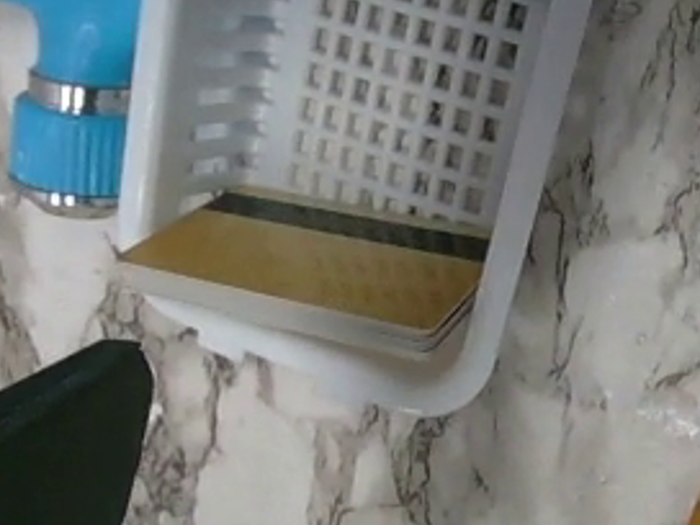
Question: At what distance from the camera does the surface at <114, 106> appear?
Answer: 10.8 inches

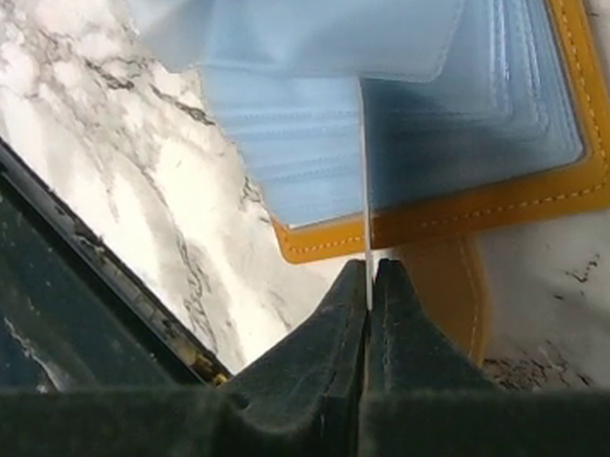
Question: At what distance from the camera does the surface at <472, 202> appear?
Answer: 5.7 inches

